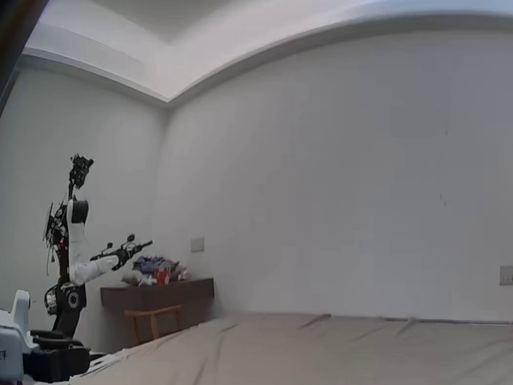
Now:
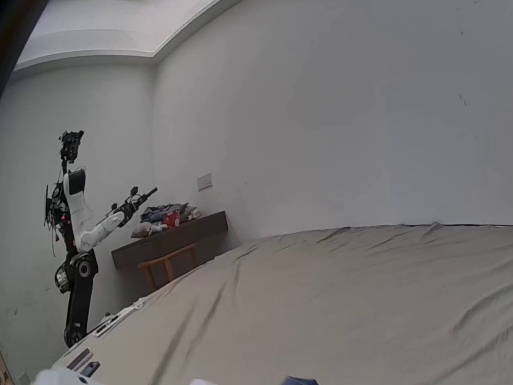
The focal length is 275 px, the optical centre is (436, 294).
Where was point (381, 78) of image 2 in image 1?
[370, 172]
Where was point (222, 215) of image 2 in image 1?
[211, 282]
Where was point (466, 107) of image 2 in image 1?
[446, 207]
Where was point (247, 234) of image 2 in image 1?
[232, 305]
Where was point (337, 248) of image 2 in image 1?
[316, 338]
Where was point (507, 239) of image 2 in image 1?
[478, 338]
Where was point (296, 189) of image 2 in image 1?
[283, 270]
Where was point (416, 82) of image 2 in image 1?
[402, 180]
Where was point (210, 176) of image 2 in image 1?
[203, 240]
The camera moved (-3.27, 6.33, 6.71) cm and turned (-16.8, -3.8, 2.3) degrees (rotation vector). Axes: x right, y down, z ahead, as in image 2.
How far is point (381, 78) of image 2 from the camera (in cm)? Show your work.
Same point in image 1: (370, 172)
Lens distortion: too large to triangulate
Depth by eye ≈ 110.8 cm
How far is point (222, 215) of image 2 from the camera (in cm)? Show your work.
Same point in image 1: (211, 282)
Lens distortion: too large to triangulate
Depth by eye ≈ 147.5 cm
